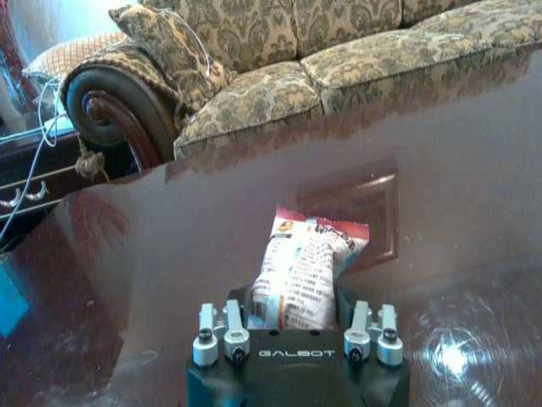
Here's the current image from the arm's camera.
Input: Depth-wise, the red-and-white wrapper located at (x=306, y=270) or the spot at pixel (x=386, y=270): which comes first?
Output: red-and-white wrapper located at (x=306, y=270)
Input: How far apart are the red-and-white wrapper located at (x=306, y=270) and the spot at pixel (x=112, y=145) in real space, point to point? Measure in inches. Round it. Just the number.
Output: 41
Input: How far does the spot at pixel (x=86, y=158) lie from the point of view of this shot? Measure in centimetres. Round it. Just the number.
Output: 100
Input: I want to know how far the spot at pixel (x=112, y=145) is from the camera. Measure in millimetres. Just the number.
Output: 997
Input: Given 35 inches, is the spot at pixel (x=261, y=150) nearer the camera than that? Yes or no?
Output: yes
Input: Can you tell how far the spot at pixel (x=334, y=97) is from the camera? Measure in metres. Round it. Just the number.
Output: 0.91
